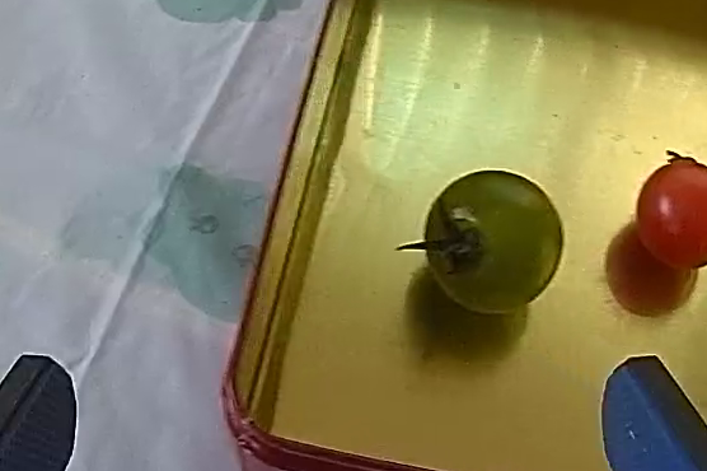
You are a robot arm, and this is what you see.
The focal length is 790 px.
Suppose the green tomato at (494, 239) and the red tomato at (684, 210) switched positions. On which side of the green tomato at (494, 239) would the red tomato at (684, 210) then be, right or left?
=> Left
If a robot mixed up left and right and fetched what it thought was the right one of the red tomato at (684, 210) and the green tomato at (494, 239) in this image, which would it bring, the green tomato at (494, 239) or the red tomato at (684, 210)?
=> The green tomato
